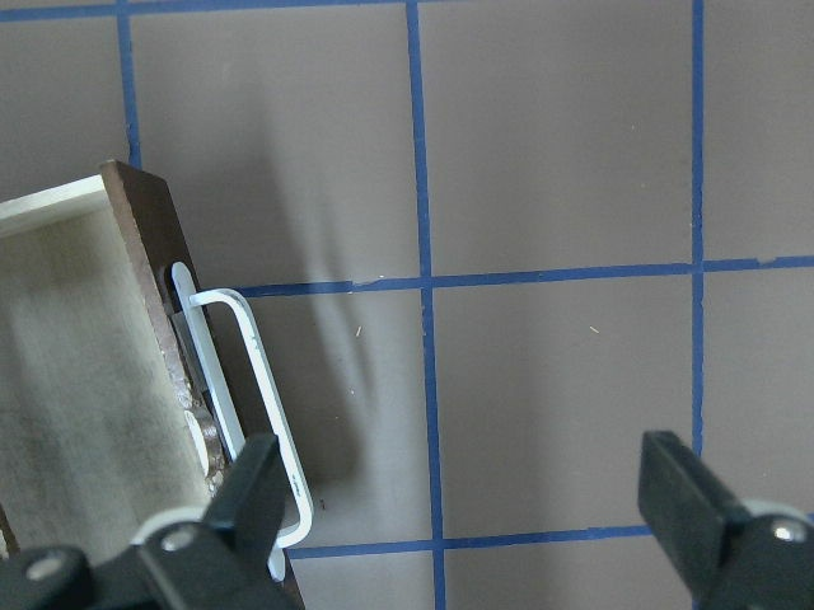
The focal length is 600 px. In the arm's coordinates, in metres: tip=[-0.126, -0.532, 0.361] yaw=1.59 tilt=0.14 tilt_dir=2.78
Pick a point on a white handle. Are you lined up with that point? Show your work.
White handle: at (193, 299)
Spot straight below the gripper: (420, 316)
Gap right in the picture ≈ -0.136 m
Gap up in the picture ≈ 0.029 m
Picture right, in the arm's axes = (cos(yaw), sin(yaw)) = (cos(1.59), sin(1.59)) = (-0.019, 1.000)
Picture up, in the arm's axes = (-sin(yaw), cos(yaw)) = (-1.000, -0.019)
Move = gap right × picture right + gap up × picture up = -0.136 × (-0.019, 1.000) + 0.029 × (-1.000, -0.019) = (-0.026, -0.137) m
Goal = tip + move = (-0.126, -0.532) + (-0.026, -0.137) = (-0.152, -0.669) m
Length of the move = √((-0.026)² + (-0.137)²) = 0.139 m
Lined up (within 0.02 m)? 0.139 ≥ 0.02, so no
